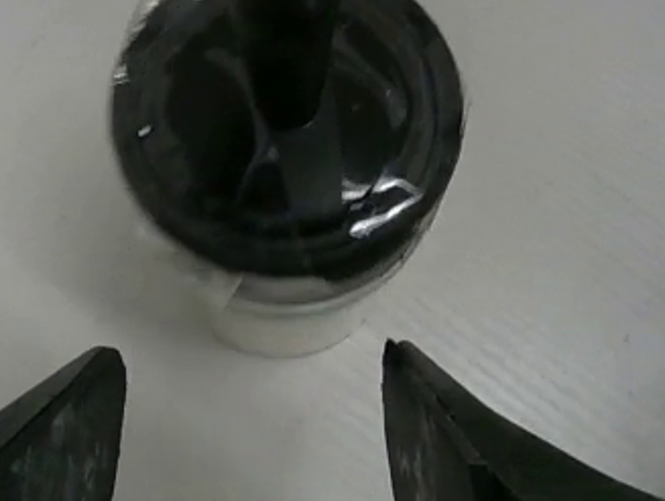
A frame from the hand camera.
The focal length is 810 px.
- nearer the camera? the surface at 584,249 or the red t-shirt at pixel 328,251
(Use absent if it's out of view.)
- absent
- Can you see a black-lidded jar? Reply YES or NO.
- YES
